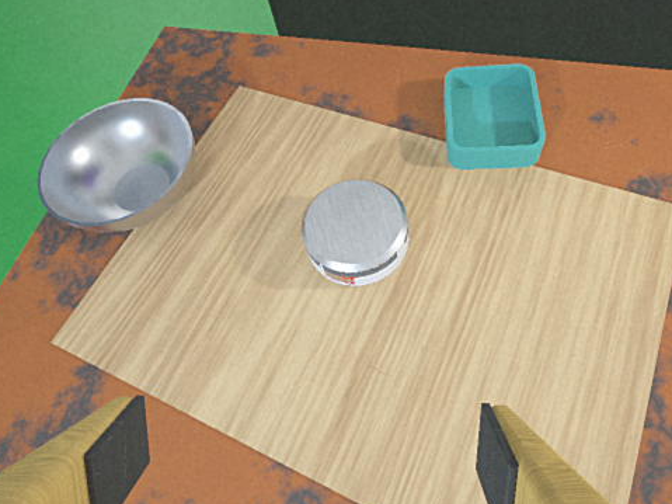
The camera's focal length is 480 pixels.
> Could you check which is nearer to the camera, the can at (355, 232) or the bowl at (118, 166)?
the can
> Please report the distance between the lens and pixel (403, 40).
82.7 cm
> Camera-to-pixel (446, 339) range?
35.6 cm
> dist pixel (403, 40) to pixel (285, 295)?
61.1 cm
